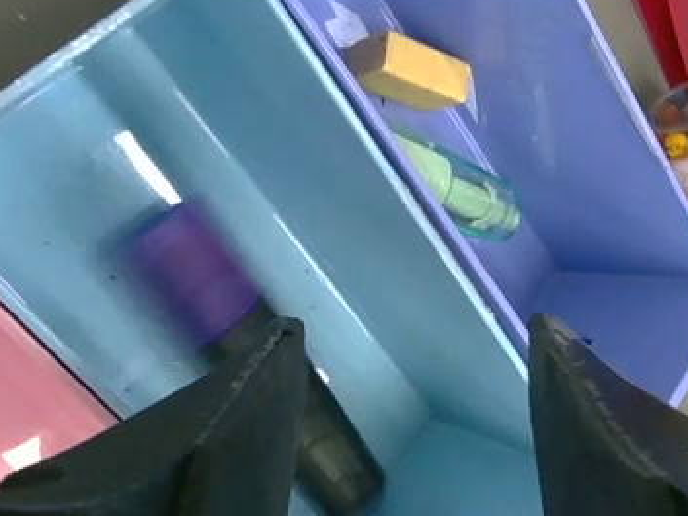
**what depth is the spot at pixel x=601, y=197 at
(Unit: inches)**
9.4 in.

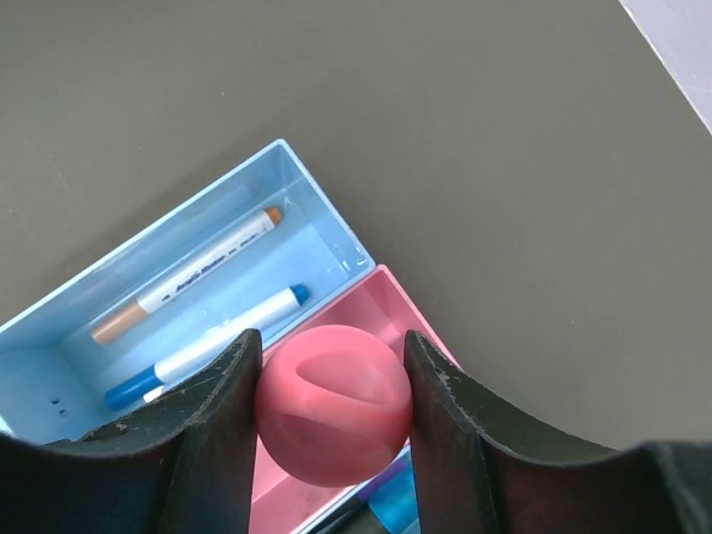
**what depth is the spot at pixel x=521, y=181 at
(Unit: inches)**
12.3 in.

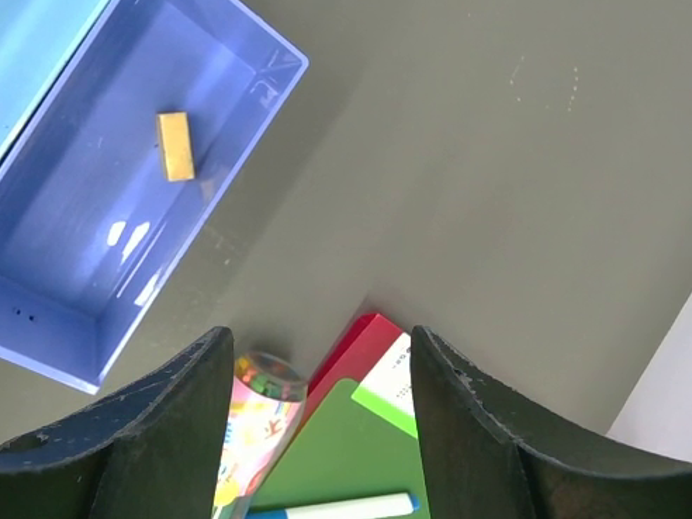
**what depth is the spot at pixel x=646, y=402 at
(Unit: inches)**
20.0 in.

